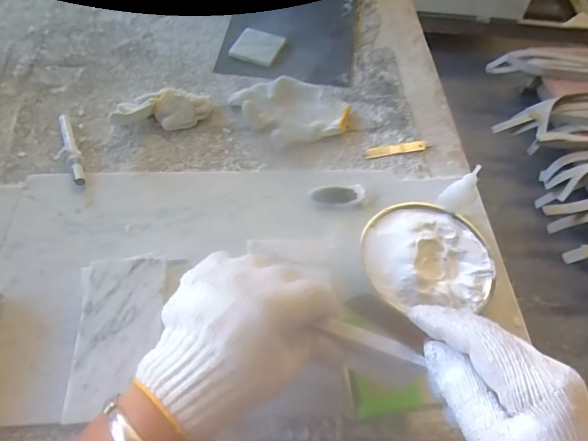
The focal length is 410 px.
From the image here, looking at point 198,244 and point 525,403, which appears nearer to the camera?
point 525,403

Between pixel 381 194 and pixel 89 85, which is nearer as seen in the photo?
pixel 381 194

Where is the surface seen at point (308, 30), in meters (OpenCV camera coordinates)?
(0.026, -0.336, 0.725)

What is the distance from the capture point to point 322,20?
736mm

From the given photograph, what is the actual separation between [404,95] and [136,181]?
0.44m

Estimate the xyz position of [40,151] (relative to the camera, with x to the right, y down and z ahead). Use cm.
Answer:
(-35.1, -9.5, 56.7)

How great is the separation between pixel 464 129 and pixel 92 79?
4.885 feet

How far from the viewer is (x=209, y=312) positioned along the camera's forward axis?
0.782 ft

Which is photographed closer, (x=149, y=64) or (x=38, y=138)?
(x=38, y=138)

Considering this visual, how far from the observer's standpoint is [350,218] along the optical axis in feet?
1.71

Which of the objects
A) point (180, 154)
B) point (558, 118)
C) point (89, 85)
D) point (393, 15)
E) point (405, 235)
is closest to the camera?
point (405, 235)

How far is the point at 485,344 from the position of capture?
229 mm

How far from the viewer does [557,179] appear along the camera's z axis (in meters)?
1.47

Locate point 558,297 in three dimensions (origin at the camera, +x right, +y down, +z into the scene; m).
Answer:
(0.952, 0.276, 1.476)

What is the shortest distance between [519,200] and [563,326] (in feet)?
1.58

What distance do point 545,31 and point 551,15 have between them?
11.8 cm

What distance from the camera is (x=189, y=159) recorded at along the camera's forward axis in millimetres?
576

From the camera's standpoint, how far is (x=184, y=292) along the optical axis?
0.26 meters

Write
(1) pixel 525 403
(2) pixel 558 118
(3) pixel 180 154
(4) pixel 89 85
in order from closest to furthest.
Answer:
(1) pixel 525 403
(3) pixel 180 154
(4) pixel 89 85
(2) pixel 558 118

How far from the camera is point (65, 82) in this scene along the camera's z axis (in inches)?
25.29

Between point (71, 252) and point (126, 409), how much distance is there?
31.2cm

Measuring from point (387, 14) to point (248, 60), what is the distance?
0.979ft

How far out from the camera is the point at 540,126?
1490 millimetres
